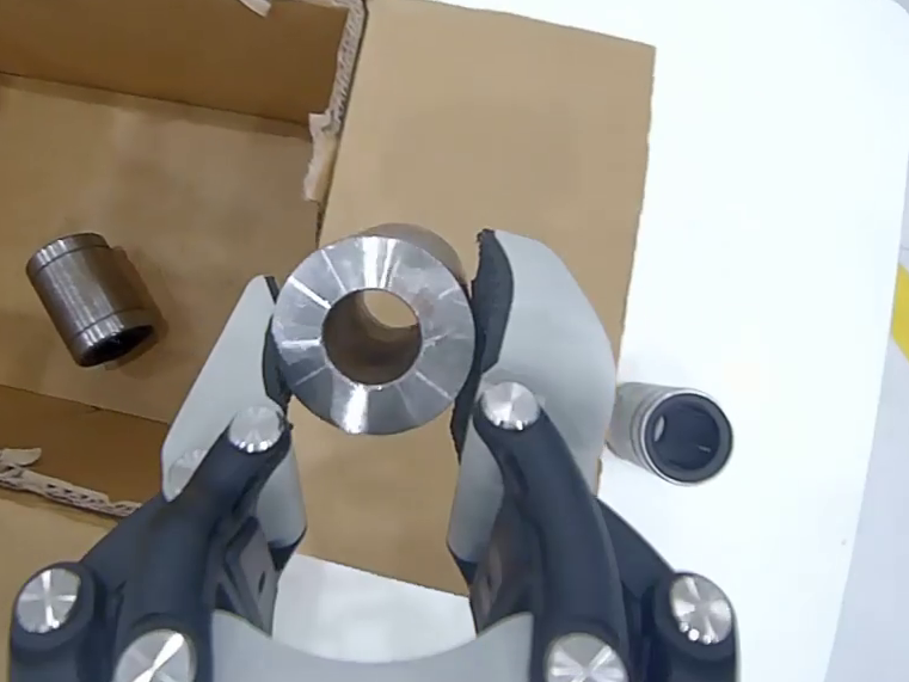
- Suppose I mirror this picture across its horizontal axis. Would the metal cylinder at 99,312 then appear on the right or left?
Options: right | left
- left
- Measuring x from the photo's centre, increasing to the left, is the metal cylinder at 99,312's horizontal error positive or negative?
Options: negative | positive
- positive
